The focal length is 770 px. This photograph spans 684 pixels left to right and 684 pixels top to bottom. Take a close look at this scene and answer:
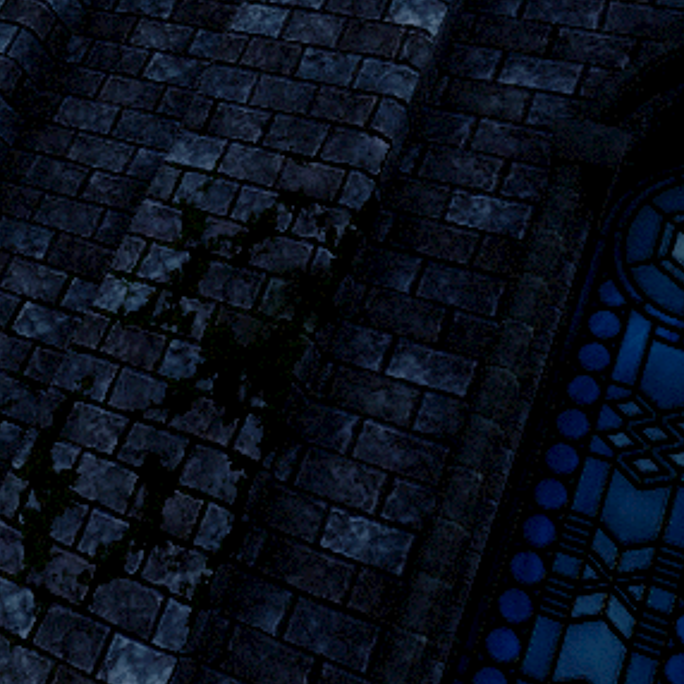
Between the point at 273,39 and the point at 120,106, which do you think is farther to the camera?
the point at 120,106

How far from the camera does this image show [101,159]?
154 inches

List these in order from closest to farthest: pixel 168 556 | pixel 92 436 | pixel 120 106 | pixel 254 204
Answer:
pixel 168 556, pixel 92 436, pixel 254 204, pixel 120 106

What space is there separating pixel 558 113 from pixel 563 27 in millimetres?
477

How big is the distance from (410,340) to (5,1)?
2836 millimetres

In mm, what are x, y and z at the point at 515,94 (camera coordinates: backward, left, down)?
(-3583, -797, -1137)

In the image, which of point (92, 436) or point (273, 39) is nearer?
point (92, 436)

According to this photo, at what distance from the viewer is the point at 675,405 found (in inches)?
134

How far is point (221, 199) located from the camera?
3342 millimetres

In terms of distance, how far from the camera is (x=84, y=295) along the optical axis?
365 cm

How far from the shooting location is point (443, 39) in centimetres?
362

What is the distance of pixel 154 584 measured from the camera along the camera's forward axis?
2.80 meters

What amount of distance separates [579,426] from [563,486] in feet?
0.93

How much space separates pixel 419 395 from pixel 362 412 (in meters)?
0.25

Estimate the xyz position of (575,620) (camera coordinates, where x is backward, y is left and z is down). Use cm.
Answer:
(-316, -96, 116)

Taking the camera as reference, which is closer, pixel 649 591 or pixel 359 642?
pixel 359 642

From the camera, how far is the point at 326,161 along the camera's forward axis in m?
3.31

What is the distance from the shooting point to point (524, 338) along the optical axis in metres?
2.91

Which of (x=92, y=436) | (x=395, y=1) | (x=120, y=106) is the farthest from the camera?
(x=120, y=106)

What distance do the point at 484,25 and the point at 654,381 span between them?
6.14ft

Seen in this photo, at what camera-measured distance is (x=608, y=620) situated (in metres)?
3.14

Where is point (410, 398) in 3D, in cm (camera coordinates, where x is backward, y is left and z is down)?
(-317, -28, 24)

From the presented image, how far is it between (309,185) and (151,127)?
3.74ft
